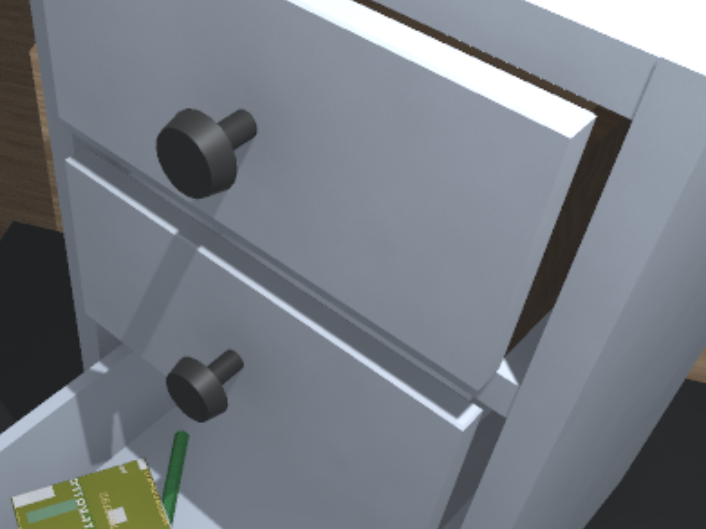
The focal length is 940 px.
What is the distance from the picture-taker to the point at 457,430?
1.031ft

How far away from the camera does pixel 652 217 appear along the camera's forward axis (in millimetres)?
243

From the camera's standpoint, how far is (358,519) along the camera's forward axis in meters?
0.386

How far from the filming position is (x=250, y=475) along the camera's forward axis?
53.3 centimetres

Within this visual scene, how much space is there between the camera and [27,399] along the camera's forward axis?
71.4 centimetres
